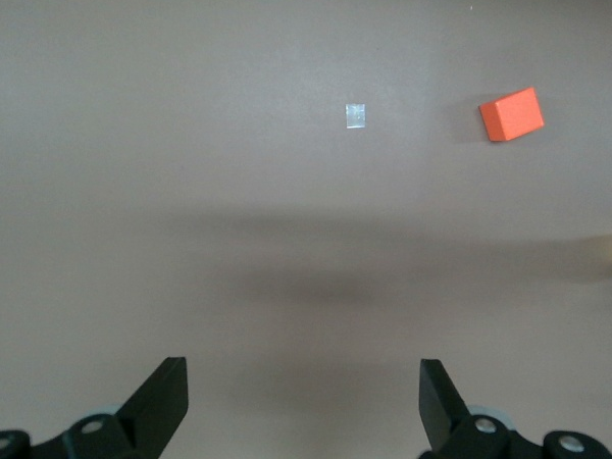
From where the fingers are now, what move reaches the red block at (511, 116)? Give all three directions. right by 0.227 m; up by 0.157 m; forward by 0.322 m
